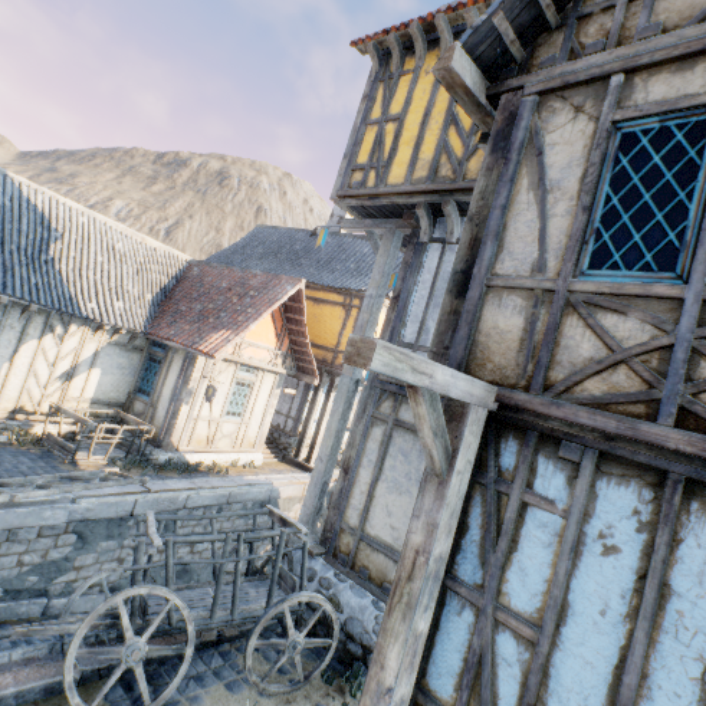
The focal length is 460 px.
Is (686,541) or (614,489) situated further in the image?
(614,489)

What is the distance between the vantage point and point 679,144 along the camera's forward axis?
3.25m

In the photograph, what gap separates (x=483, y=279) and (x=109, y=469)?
10537 millimetres

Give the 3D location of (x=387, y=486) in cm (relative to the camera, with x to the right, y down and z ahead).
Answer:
(53, 200, 703)

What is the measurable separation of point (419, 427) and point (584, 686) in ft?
6.42

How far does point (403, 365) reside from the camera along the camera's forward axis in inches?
114

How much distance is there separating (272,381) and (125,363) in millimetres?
4653

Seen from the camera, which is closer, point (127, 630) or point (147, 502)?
point (127, 630)

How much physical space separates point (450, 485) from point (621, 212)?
2443 mm

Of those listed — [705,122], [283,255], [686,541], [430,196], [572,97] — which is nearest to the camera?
[686,541]

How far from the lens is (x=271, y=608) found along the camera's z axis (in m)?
5.54

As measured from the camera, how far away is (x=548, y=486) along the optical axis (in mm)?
3527

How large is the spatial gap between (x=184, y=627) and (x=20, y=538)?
17.1 ft

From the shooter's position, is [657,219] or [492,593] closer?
[657,219]

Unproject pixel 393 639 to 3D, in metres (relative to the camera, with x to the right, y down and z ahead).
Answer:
(0.31, 2.13, 3.53)

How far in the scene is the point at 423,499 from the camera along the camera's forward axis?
3.63 m

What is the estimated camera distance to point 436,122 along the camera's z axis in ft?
23.9

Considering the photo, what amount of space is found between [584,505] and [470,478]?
35.5 inches

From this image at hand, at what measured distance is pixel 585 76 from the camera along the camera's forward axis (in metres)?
3.85

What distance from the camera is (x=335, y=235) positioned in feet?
68.9

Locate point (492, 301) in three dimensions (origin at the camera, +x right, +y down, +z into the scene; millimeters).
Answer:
(1231, -462, 4017)

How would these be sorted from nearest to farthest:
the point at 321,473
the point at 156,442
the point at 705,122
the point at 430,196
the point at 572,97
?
the point at 705,122 → the point at 572,97 → the point at 430,196 → the point at 321,473 → the point at 156,442

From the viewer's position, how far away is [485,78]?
459 cm
